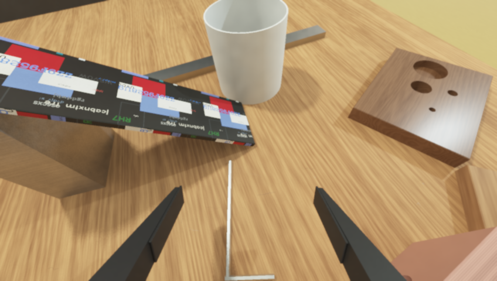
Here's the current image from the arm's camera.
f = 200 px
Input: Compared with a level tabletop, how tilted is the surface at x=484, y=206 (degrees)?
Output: About 0 deg
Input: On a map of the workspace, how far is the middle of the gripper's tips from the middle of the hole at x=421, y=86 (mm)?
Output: About 197 mm
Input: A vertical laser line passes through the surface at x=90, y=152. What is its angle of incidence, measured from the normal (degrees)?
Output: About 90 deg
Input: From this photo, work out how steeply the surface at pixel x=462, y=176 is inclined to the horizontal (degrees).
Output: About 90 deg
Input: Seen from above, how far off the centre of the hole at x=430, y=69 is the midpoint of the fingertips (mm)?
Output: About 228 mm
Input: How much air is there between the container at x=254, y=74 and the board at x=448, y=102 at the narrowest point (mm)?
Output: About 76 mm
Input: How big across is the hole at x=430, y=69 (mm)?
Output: About 31 mm
